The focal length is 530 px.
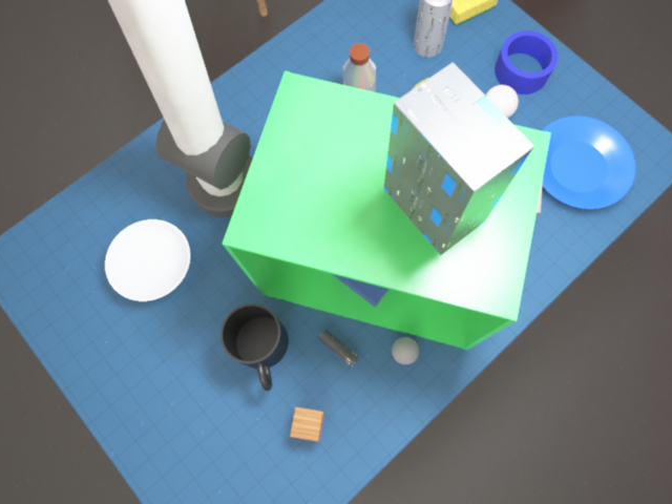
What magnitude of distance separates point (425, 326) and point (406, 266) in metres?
0.26

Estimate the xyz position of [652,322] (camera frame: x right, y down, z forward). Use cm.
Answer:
(101.6, 22.8, 165.8)

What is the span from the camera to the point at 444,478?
5.088 feet

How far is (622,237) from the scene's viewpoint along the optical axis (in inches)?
68.70

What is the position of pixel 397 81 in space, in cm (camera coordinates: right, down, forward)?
(11.0, -30.4, 93.8)

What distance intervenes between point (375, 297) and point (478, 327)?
15.6cm

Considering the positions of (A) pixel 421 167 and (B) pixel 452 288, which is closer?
(A) pixel 421 167

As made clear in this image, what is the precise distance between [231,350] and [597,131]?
693mm

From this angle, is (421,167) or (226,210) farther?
(226,210)

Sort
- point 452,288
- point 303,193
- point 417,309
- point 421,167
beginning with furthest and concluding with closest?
point 417,309 > point 303,193 > point 452,288 > point 421,167

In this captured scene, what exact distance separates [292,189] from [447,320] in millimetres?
346

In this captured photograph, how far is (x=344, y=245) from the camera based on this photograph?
580 millimetres

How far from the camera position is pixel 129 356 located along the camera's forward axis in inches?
32.00

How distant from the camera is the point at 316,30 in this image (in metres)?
0.98

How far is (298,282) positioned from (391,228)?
28.3 cm

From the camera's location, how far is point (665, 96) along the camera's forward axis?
189.7 cm

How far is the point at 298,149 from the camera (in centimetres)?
61.7

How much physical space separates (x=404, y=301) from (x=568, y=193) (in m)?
0.33

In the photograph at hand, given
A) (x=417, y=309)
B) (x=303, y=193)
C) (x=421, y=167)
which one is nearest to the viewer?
(x=421, y=167)

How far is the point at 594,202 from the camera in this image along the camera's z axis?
83.9cm

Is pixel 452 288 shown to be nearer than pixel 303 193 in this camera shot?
Yes

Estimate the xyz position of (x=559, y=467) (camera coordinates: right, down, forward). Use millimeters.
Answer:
(663, 641, 1545)

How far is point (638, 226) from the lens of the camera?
175.5cm
